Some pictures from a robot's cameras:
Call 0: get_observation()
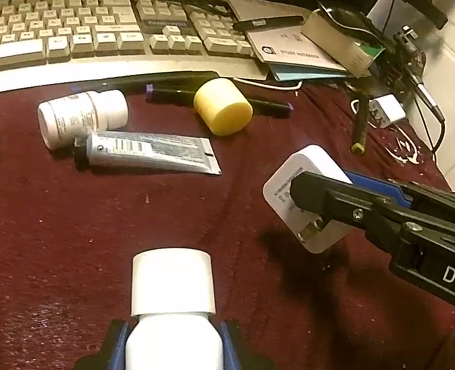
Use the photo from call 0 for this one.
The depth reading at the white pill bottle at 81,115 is 19.9 centimetres.
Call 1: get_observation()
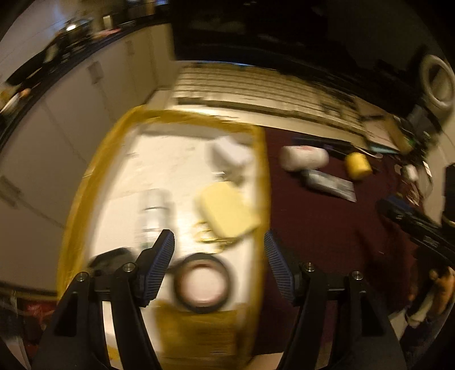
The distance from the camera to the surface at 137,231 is 17.6 centimetres.
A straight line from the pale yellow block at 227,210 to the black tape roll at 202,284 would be 7.7 centimetres long.
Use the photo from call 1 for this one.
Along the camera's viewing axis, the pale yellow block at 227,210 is 17.2 centimetres out.
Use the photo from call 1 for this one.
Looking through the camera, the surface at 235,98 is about 26.5 centimetres away.
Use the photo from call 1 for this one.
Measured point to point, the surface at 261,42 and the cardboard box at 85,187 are 37.9 centimetres apart.
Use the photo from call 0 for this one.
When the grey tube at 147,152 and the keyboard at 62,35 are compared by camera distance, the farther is the keyboard.
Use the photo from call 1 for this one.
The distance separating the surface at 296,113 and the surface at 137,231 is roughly 30.7 centimetres.
